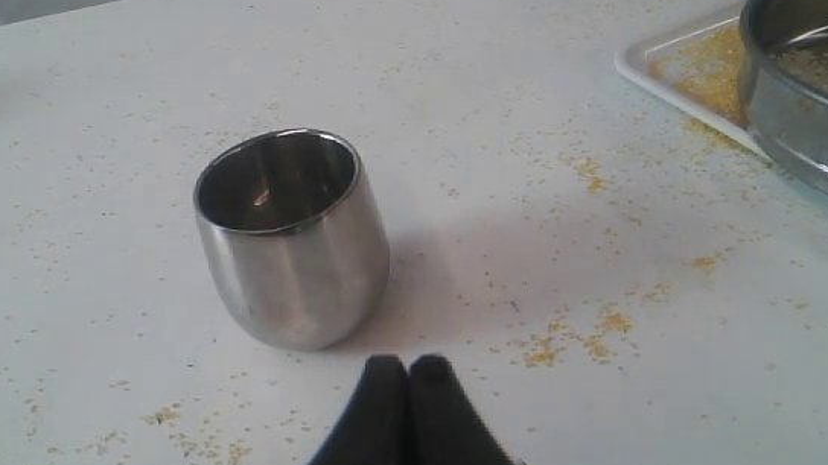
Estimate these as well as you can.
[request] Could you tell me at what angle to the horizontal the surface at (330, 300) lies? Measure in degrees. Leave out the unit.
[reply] 89
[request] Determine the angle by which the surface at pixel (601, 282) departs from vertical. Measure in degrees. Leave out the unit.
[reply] 90
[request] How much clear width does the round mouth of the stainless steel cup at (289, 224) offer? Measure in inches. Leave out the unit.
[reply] 2.4
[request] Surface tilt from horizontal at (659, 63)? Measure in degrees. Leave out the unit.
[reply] 1
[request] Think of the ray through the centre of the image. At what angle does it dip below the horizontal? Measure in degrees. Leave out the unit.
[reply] 41
